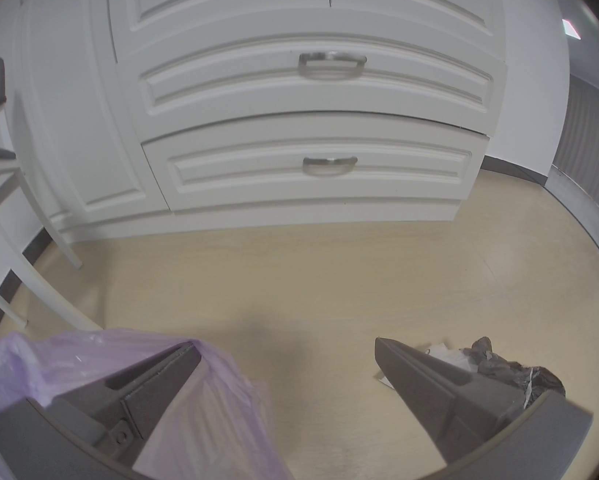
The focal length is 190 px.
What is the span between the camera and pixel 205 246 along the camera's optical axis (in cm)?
44.4

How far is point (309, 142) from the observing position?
0.347 meters

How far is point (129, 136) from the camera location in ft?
0.942

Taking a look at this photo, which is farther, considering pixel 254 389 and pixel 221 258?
pixel 221 258

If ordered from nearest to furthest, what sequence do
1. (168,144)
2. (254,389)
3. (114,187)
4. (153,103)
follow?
1. (254,389)
2. (153,103)
3. (168,144)
4. (114,187)

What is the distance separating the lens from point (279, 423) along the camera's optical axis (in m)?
0.187

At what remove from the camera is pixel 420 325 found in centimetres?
28.1

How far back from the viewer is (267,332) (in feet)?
0.943

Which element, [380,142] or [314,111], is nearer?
[314,111]

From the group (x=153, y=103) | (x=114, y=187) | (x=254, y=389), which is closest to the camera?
(x=254, y=389)

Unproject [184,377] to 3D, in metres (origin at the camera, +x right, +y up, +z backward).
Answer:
(-0.052, -0.063, -0.065)

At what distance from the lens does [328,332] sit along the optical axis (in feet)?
0.941

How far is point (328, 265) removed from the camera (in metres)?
0.391

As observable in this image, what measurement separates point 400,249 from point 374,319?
19.4cm

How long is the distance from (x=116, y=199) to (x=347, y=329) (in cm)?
65.6

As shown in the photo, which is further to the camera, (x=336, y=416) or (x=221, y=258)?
(x=221, y=258)

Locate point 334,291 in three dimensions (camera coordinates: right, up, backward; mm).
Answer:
(67, -95, -344)

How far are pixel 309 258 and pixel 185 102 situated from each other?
39.8 cm

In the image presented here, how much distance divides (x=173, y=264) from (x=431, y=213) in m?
0.690

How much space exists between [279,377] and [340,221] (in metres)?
0.376

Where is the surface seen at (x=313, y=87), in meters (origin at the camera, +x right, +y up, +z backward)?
(0.028, 0.258, -0.274)

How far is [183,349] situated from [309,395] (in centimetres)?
23.0

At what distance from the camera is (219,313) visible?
0.312m
